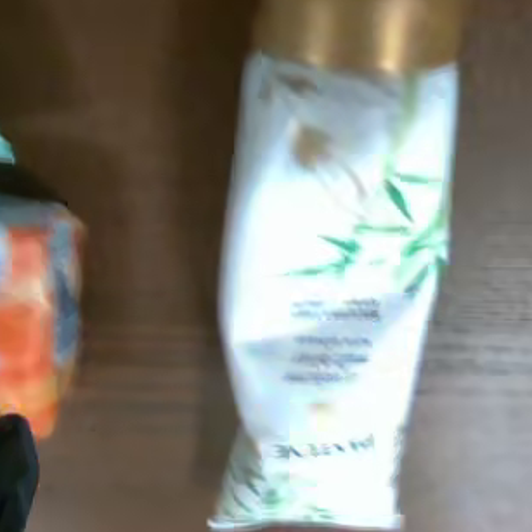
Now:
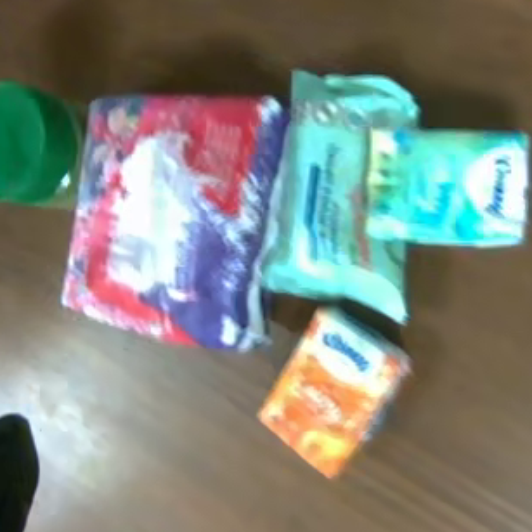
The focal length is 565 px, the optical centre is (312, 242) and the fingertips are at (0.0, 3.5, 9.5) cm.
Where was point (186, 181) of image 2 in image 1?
out of view
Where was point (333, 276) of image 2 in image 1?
out of view
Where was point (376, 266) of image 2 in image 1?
out of view
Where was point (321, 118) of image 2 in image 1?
out of view
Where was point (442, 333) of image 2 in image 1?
[98, 138]
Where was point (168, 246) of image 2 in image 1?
out of view
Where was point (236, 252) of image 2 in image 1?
out of view
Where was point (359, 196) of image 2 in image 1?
out of view
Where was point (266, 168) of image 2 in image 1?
out of view
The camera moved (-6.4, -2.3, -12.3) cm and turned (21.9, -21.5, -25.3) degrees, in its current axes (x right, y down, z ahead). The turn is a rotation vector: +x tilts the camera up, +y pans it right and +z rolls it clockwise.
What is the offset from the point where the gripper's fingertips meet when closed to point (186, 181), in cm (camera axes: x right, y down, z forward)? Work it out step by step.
Match in image 1: out of view, so can't triangulate
Depth by eye ≈ 29.0 cm
Right of the camera = (x - centre x) × depth / focal length = (186 - 312) × 29.0 / 565 = -6.5 cm
Down from the camera = (y - centre y) × depth / focal length = (181 - 242) × 29.0 / 565 = -3.1 cm
From the fingertips = (right, down, depth) - fingertips = (-6.5, -3.1, 29.0) - (0.0, 3.5, 9.5) = (-6.5, -6.6, 19.5) cm
Would the fingertips close on that exact spot? no
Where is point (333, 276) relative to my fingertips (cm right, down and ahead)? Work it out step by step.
Match in image 1: out of view, so can't triangulate
Depth by eye ≈ 29.0 cm
Right of the camera = (x - centre x) × depth / focal length = (333 - 312) × 29.0 / 565 = 1.1 cm
Down from the camera = (y - centre y) × depth / focal length = (276 - 242) × 29.0 / 565 = 1.7 cm
From the fingertips = (right, down, depth) - fingertips = (1.1, 1.7, 29.0) - (0.0, 3.5, 9.5) = (1.1, -1.8, 19.5) cm
Would the fingertips close on that exact spot? no
